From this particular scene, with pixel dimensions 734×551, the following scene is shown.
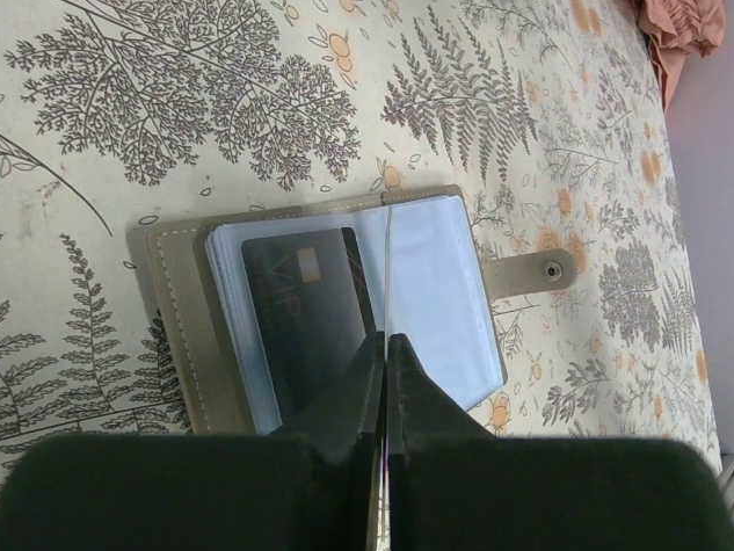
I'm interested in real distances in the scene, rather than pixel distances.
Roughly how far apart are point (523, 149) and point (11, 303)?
28.6 cm

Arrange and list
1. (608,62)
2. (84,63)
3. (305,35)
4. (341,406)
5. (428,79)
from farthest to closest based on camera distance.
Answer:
1. (608,62)
2. (428,79)
3. (305,35)
4. (84,63)
5. (341,406)

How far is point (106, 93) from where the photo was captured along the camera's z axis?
0.479 ft

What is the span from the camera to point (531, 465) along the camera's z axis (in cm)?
3.2

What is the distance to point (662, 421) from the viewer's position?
428mm

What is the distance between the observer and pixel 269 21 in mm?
191

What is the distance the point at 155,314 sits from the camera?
0.480ft

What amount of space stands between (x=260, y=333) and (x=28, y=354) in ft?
0.183

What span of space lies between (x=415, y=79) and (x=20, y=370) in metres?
0.206

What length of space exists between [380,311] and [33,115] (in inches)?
4.83

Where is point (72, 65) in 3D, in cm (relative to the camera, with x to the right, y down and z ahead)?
(-8.1, -5.8, 14.1)

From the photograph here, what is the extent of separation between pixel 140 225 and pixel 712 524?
0.149 metres

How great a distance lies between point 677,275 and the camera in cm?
53.8

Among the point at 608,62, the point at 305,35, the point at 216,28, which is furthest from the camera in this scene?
the point at 608,62

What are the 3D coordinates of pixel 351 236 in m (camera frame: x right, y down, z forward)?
(-0.005, -0.015, 0.186)

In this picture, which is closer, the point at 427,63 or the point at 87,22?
the point at 87,22

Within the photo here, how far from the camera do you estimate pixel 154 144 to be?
0.153m

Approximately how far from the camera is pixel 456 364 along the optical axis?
0.715 ft

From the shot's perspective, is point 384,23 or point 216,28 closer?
point 216,28

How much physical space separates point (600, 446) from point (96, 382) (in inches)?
5.24

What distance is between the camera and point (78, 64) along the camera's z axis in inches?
5.60

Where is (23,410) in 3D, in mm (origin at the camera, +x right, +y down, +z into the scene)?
(-81, 32, 122)

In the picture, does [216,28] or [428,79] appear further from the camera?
[428,79]
